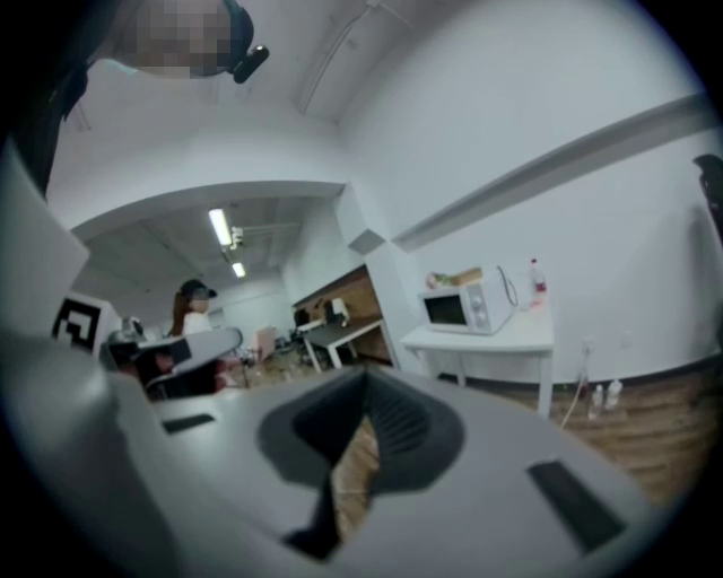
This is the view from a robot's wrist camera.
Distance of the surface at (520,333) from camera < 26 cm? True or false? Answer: false
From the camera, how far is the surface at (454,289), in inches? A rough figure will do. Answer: ~29 in
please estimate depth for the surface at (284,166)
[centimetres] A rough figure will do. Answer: ~116 cm
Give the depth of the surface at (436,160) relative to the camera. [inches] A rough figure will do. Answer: ~36 in
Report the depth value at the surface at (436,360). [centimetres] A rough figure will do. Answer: ~147 cm
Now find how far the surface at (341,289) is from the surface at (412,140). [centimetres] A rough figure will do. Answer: ~224 cm
